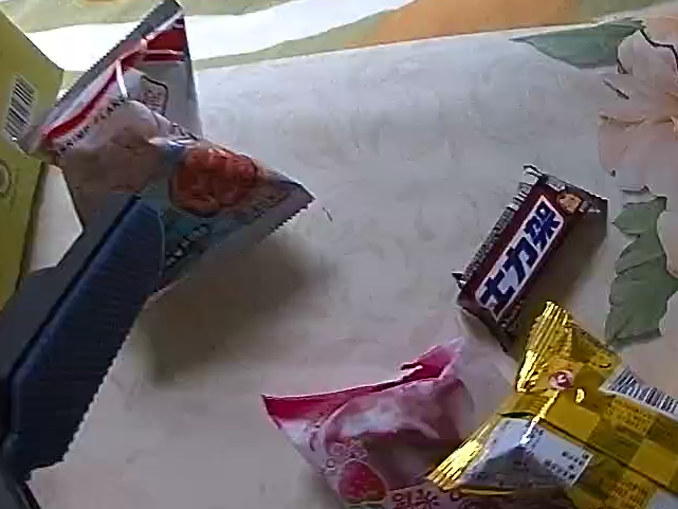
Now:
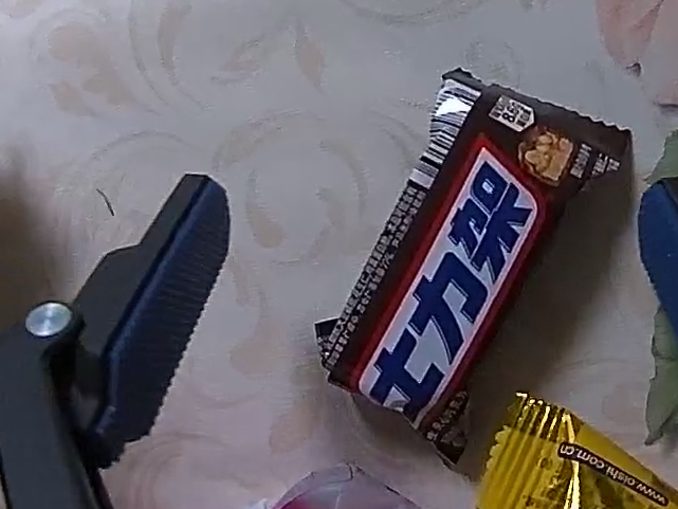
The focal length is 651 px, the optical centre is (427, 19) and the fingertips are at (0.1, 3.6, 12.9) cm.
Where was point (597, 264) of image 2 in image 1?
[586, 255]
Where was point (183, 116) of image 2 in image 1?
[381, 174]
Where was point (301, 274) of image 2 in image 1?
[442, 254]
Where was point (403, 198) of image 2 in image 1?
[503, 214]
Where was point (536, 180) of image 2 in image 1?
[564, 210]
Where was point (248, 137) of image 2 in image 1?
[419, 188]
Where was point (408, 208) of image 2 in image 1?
[506, 219]
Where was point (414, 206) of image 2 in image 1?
[508, 218]
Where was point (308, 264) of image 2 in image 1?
[446, 249]
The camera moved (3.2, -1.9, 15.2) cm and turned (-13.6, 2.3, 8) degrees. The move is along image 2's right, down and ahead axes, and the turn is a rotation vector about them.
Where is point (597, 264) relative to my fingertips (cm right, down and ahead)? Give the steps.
Match in image 1: (586, 255)
Lens distortion: too large to triangulate
Estimated depth ≈ 11.5 cm
Right of the camera ≈ 3.2 cm
Down from the camera ≈ 4.7 cm
Offset = (right, down, depth) - fingertips = (3.2, 4.7, 11.5) - (0.1, 3.6, 12.9) = (3.1, 1.1, -1.4) cm
Would the fingertips close on that exact spot? maybe
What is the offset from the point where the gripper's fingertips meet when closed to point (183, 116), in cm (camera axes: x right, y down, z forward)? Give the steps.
Match in image 1: (381, 174)
Lens distortion: too large to triangulate
Estimated depth ≈ 14.6 cm
Right of the camera ≈ -5.8 cm
Down from the camera ≈ 2.3 cm
Offset = (right, down, depth) - fingertips = (-5.8, 2.3, 14.6) - (0.1, 3.6, 12.9) = (-5.9, -1.3, 1.7) cm
Would the fingertips close on that exact spot? no
